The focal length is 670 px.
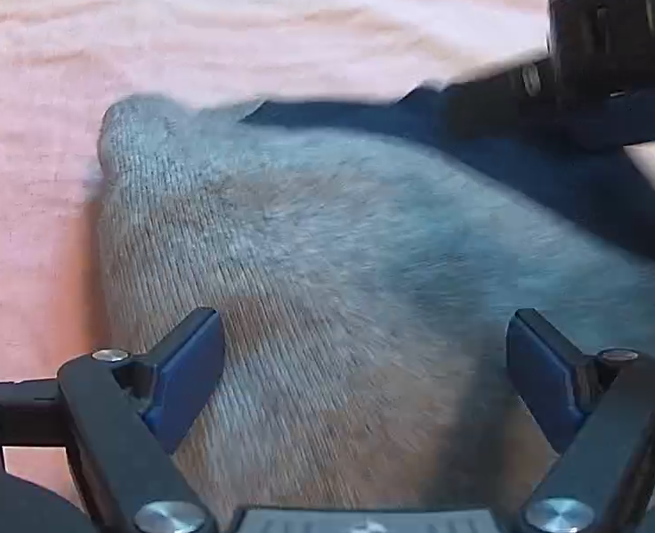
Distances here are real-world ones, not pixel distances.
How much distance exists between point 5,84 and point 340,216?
0.732 feet

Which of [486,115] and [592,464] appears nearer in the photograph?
[592,464]

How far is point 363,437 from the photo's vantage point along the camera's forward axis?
138 mm

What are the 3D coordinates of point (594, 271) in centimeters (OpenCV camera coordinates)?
(7.9, 0.3, 18.7)

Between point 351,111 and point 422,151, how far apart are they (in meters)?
0.043

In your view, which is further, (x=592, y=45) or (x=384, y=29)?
(x=384, y=29)

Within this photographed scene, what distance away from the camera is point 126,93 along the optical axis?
0.305 m

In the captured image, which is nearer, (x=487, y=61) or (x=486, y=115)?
(x=486, y=115)

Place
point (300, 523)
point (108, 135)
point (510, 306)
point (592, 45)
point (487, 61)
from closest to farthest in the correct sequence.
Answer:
point (300, 523)
point (592, 45)
point (510, 306)
point (108, 135)
point (487, 61)

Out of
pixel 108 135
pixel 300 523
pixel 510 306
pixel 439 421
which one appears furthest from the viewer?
pixel 108 135

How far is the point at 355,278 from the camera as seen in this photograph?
167mm

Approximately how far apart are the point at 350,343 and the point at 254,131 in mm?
98

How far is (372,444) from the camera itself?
0.452 ft

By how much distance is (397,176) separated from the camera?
199 mm

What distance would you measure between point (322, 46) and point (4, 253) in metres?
0.201

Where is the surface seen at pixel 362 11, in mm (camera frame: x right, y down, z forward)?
(20, -149, 372)

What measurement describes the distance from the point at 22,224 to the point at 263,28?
0.608 ft

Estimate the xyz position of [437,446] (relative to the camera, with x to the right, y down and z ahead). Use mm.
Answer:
(23, 39, 139)

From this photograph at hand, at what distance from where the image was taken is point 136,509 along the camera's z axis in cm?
6.7

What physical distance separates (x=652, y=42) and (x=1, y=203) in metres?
0.237

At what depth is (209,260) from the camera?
0.169 m

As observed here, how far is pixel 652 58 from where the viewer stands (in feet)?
0.359

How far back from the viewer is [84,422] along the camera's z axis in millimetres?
83
